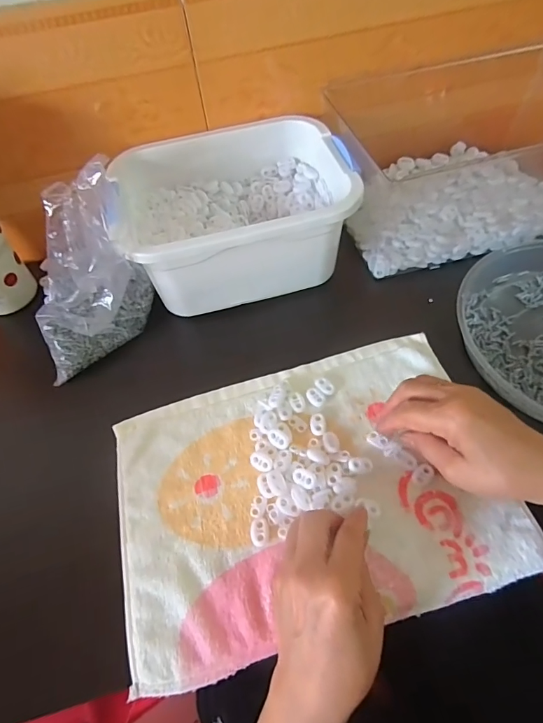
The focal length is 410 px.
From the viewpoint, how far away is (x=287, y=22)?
0.42 meters

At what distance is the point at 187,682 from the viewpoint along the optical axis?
11.52 inches

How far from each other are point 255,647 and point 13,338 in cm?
44.8

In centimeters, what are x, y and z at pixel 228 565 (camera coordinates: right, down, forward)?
(-3.5, 16.6, 32.9)

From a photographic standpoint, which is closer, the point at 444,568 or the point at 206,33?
the point at 444,568

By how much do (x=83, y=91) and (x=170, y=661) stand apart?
0.53 meters

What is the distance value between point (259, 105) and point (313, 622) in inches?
20.47

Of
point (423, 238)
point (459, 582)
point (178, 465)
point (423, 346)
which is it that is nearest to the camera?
point (459, 582)

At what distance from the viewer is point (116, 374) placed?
0.49 metres

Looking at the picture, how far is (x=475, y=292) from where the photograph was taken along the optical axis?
1.522ft

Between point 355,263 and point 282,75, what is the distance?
8.95 inches

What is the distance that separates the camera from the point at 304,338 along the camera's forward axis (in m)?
0.54

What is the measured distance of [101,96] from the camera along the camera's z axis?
1.408 ft

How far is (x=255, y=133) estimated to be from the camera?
1.610 feet

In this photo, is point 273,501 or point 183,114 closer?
point 273,501

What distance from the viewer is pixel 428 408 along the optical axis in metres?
0.30

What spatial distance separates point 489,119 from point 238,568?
67.5 centimetres

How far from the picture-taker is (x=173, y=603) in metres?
0.32

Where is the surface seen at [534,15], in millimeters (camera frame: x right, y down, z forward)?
(317, -418, 488)

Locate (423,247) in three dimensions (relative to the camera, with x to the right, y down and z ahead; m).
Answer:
(0.182, -0.136, 0.485)

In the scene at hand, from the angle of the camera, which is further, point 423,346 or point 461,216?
point 461,216

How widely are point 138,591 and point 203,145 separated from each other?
0.47 meters

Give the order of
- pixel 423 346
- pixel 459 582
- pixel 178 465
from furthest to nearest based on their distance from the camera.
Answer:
pixel 423 346, pixel 178 465, pixel 459 582
